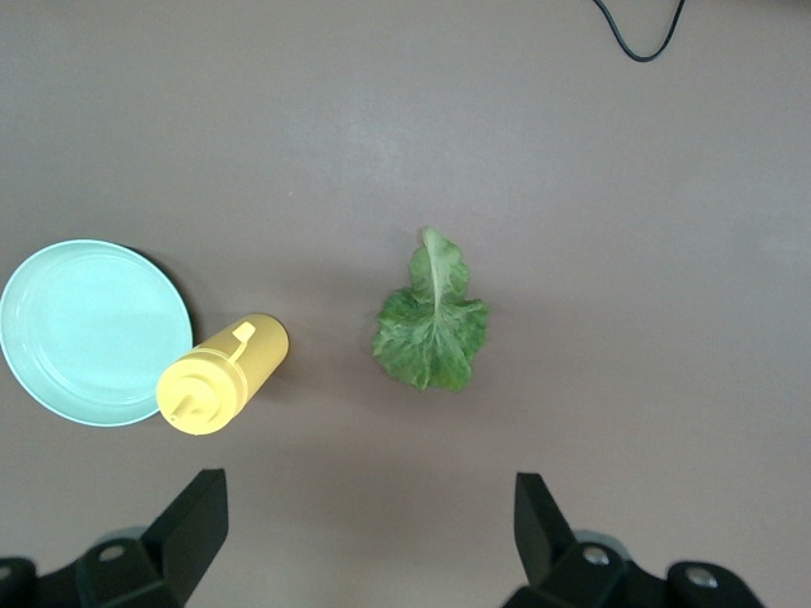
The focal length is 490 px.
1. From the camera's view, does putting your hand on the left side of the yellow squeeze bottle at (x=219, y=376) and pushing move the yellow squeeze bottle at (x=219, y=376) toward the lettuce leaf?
yes
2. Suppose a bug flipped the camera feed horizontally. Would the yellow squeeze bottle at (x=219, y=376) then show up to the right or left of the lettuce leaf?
right
